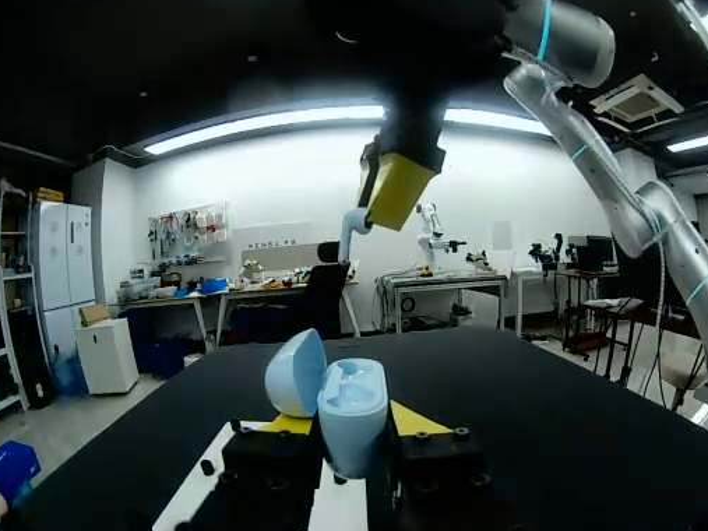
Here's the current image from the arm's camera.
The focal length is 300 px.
depth from camera for the spot at pixel <148, 178>
(in m)
Answer:
3.09
I'd like the distance from the camera to the spot at pixel <443, 200>. (in m)
Answer:
3.10
I'd like the distance from the camera to the spot at pixel <222, 275>. (in m)
Answer:
3.03
Find which of the spot at pixel <154, 295> and the spot at pixel <150, 250> lies farther from the camera.
Answer:
spot at pixel <150, 250>
